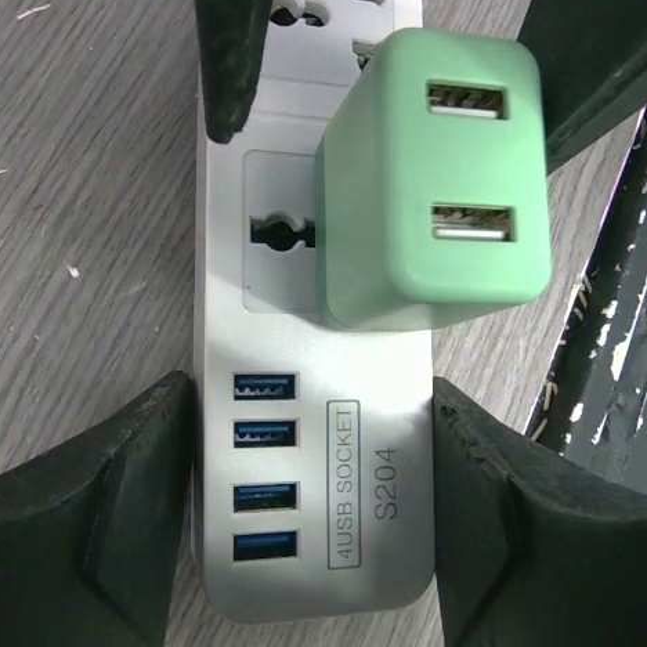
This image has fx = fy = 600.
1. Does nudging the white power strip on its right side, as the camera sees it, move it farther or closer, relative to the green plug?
farther
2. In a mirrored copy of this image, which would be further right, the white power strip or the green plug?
the white power strip
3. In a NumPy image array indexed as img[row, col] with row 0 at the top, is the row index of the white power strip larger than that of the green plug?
yes
